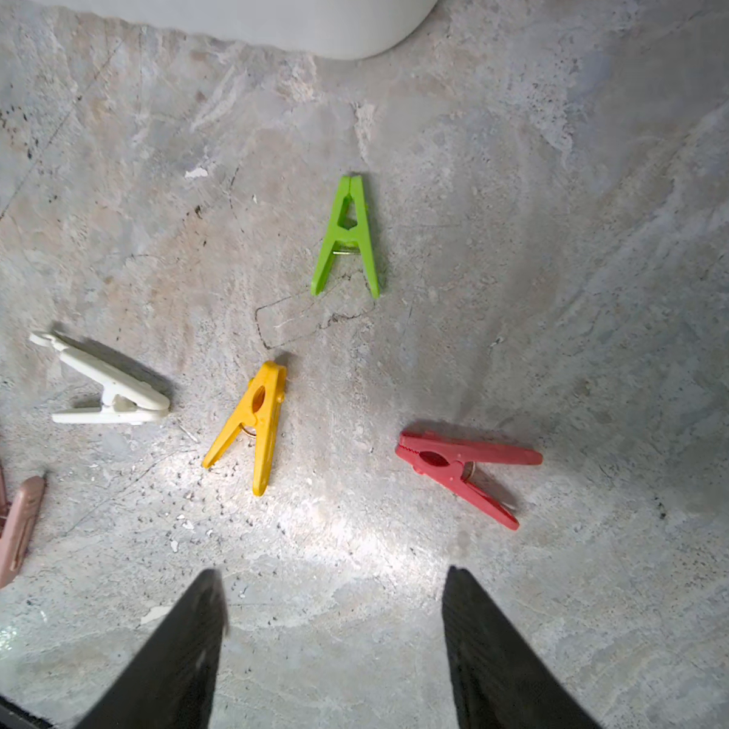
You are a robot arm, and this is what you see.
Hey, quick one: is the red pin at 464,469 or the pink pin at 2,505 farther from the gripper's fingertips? The pink pin
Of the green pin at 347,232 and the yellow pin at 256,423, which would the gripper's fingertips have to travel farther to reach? The green pin
